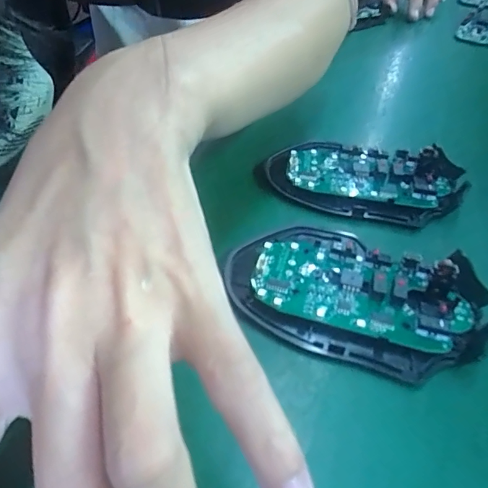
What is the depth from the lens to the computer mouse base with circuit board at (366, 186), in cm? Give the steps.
Opposite edges: (267, 180), (469, 185)
Physical span across the line of sight: about 12.3 cm
Span in the image = sqrt((469 - 267)^2 + (185 - 180)^2) = 202 px
Focal length: about 410 px
Depth = focal length * physical span / span in the image = 410 * 12.3 / 202 = 25.0 cm
